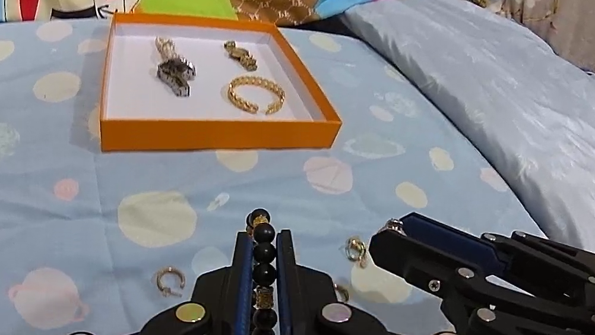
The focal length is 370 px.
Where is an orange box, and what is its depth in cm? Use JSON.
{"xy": [129, 129], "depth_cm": 26.1}
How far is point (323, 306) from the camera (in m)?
0.078
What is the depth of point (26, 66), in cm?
32.0
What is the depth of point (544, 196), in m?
0.339
